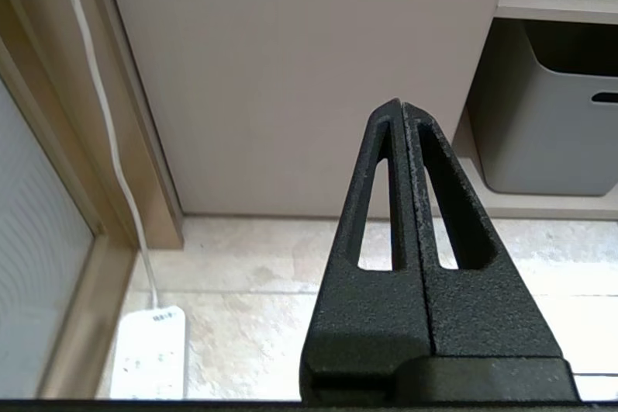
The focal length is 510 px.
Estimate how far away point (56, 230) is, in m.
0.604
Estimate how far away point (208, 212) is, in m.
0.847
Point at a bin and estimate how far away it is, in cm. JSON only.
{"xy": [583, 87], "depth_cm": 67.9}
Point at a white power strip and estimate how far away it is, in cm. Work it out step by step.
Location: (149, 360)
Opposite edges: (115, 353), (184, 353)
Size in pixels = 184 - 115 = 69 px
Real size ≈ 9.5 cm
Distance = focal length * real size / size in pixels = 510 * 9.5 / 69 = 70.2 cm
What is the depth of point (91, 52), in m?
0.479
